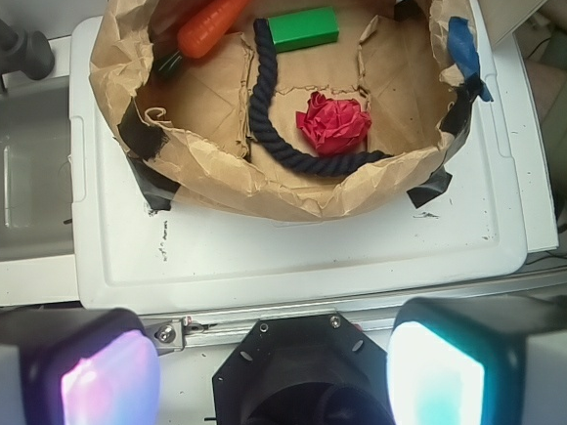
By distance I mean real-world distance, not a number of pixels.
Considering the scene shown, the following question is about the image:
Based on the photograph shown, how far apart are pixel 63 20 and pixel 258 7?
0.679ft

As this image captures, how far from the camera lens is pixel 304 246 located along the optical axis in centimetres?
28.1

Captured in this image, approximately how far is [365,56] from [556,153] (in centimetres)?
21.8

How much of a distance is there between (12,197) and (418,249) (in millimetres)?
462

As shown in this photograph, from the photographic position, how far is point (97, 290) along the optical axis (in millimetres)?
276

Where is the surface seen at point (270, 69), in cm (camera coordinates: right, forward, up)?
(-1.1, 28.4, 12.6)

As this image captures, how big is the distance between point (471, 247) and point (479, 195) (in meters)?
0.047

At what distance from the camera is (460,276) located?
0.922ft

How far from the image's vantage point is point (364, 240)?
0.283 meters

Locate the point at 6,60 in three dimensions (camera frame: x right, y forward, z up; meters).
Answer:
(-0.275, 0.280, 0.153)

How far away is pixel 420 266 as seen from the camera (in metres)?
0.281

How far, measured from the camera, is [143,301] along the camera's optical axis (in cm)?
27.5

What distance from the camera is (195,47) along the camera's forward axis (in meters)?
0.276

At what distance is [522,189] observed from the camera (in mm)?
291

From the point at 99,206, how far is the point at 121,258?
2.08 inches

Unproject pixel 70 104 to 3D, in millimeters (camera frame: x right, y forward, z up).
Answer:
(-210, 297, 108)

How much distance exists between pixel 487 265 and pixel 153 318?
0.295 m

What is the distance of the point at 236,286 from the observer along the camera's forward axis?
277mm
